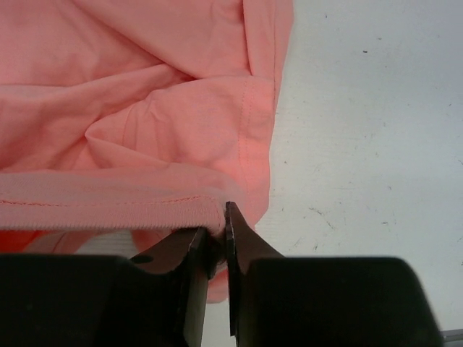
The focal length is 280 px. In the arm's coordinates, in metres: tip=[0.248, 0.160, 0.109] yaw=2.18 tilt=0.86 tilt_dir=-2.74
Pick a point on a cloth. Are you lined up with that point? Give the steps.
Cloth: at (139, 104)
Going straight down, the gripper lands at: (198, 191)
Offset right in the picture: about -0.047 m
Offset up in the picture: about 0.068 m
Picture right, in the arm's axes = (cos(yaw), sin(yaw)) = (cos(2.18), sin(2.18)) = (-0.572, 0.820)
Picture up, in the arm's axes = (-sin(yaw), cos(yaw)) = (-0.820, -0.572)
Move = offset right * picture right + offset up * picture up = -0.047 * (-0.572, 0.820) + 0.068 * (-0.820, -0.572) = (-0.029, -0.077) m
Goal = tip + move = (0.248, 0.160) + (-0.029, -0.077) = (0.219, 0.083) m
Distance to move = sqrt((-0.029)^2 + (-0.077)^2) = 0.082 m
Lined up (within 0.02 m)? 0.082 >= 0.02, so no
